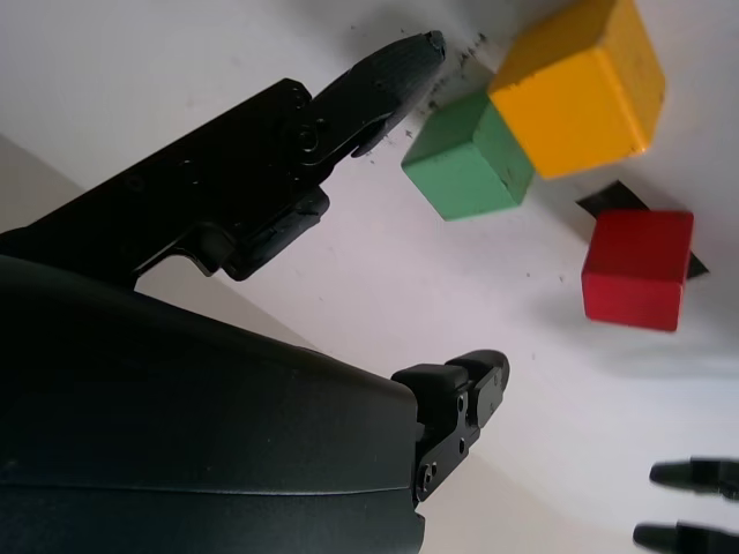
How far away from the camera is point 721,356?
31.5 centimetres

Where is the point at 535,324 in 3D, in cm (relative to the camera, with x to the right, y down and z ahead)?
(13.6, 4.1, 39.4)

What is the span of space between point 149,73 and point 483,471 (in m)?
0.83

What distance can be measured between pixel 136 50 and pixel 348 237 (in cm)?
22.2

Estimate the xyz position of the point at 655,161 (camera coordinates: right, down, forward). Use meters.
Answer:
(0.138, -0.059, 0.225)

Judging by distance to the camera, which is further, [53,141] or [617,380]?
[53,141]

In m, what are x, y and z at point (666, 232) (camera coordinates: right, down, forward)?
(0.150, -0.024, 0.234)

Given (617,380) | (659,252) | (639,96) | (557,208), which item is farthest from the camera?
(617,380)

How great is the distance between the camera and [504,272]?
0.36 meters

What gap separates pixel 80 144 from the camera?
54.4cm

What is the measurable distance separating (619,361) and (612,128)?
266mm

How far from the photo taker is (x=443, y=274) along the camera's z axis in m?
0.40

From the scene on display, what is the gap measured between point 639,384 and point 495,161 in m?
0.28

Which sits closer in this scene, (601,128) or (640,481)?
(601,128)

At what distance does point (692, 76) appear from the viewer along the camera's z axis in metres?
0.19

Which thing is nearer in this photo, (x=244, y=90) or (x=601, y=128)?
(x=601, y=128)

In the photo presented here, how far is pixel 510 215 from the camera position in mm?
301

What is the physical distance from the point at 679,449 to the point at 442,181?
1.320 feet

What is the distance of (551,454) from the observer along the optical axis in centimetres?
62.7

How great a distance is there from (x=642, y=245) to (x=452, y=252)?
0.499 feet

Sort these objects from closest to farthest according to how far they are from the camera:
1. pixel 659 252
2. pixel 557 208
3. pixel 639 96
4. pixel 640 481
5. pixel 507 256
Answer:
1. pixel 639 96
2. pixel 659 252
3. pixel 557 208
4. pixel 507 256
5. pixel 640 481

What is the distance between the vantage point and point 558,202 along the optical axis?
27.4cm

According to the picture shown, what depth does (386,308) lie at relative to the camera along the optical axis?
49.9cm
